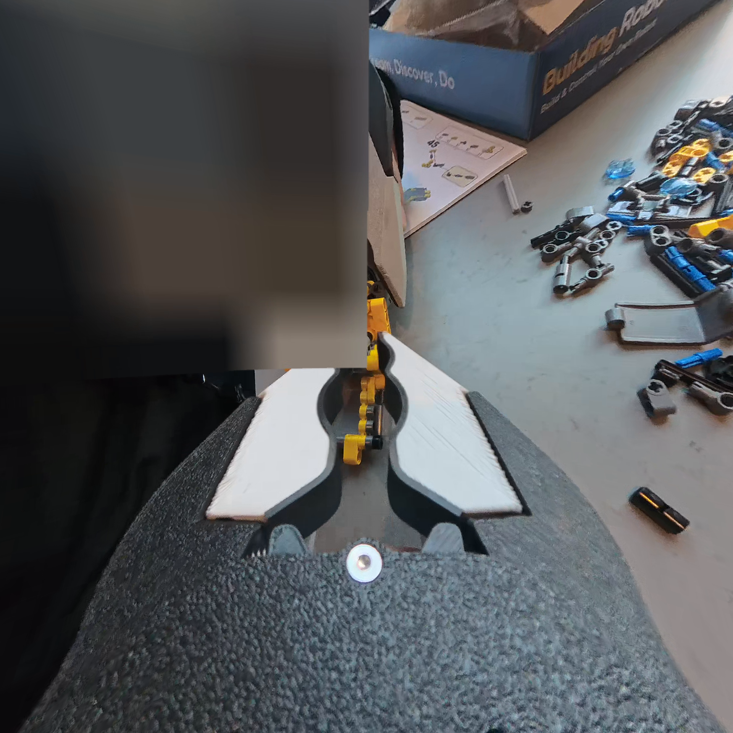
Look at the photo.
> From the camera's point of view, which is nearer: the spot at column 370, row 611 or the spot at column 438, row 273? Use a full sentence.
Out of the spot at column 370, row 611 and the spot at column 438, row 273, closest to the camera is the spot at column 370, row 611.
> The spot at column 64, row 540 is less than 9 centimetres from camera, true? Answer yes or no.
No
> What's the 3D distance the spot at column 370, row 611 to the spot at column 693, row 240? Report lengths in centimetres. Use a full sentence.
Between the spot at column 370, row 611 and the spot at column 693, row 240, the distance is 22.4 centimetres.
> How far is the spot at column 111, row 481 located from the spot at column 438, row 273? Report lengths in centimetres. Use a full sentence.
The 3D distance between the spot at column 111, row 481 and the spot at column 438, row 273 comes to 23.8 centimetres.
